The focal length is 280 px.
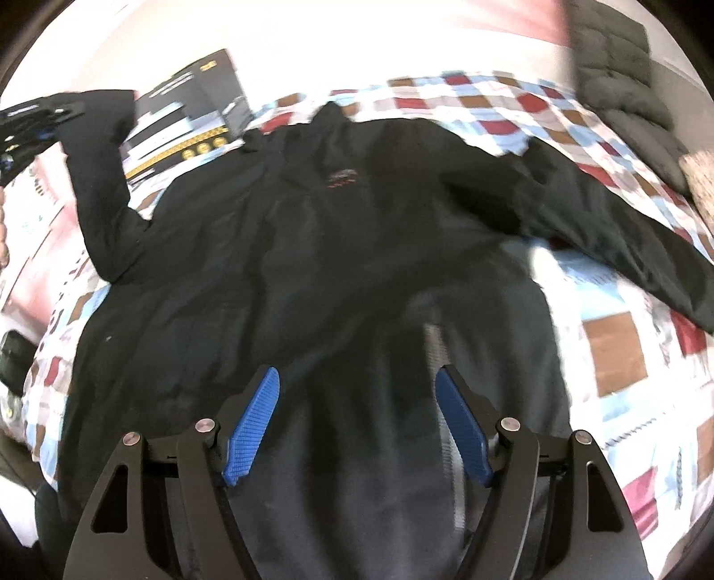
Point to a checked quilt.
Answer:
[616, 352]

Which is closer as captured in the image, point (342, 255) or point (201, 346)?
point (201, 346)

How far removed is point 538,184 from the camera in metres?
0.185

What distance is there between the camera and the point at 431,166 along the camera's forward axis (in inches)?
10.36

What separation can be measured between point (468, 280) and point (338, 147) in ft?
0.855

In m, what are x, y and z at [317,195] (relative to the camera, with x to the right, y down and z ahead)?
(-0.042, -0.118, 0.291)

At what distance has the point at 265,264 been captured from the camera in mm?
239

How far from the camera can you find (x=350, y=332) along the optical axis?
0.183m

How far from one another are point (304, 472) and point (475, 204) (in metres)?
0.245

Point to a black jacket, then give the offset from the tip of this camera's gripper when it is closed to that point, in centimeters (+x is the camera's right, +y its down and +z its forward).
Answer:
(339, 250), offset (-1.4, -8.0, 10.7)

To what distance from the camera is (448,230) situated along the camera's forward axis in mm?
217

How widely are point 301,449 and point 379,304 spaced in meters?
0.109

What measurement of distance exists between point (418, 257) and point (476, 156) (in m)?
0.178

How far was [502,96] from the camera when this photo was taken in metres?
0.457

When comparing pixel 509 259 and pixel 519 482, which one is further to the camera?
pixel 509 259

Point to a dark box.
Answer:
(188, 120)

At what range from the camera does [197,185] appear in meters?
0.358

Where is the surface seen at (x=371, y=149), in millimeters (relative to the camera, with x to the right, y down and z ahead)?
(22, -195, 317)

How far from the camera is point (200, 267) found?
25.2cm

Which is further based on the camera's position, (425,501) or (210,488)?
(425,501)
